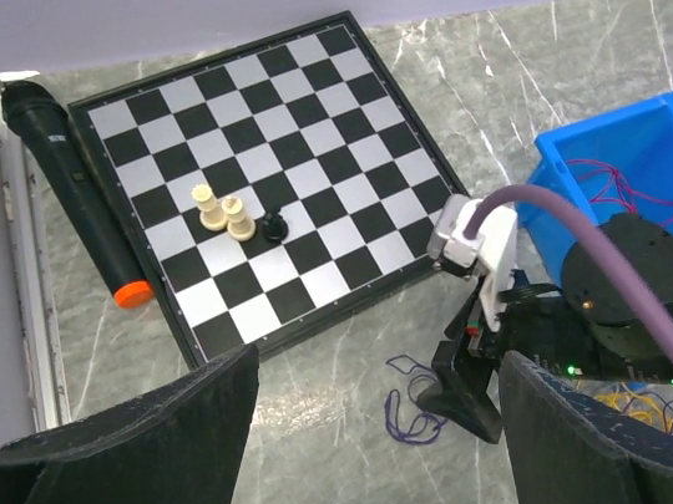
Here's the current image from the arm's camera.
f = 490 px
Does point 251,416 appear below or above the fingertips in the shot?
In the shot, point 251,416 is below the fingertips.
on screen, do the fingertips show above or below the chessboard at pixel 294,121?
The fingertips appear below the chessboard at pixel 294,121 in the photo.
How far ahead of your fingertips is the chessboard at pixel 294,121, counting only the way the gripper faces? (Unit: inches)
Counting only the direction the gripper points, the chessboard at pixel 294,121 is ahead of the jaw tips by 15.1 in.
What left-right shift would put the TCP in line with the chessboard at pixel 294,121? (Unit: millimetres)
For the fingers to line up with the chessboard at pixel 294,121, the hand should shift 106 mm left.
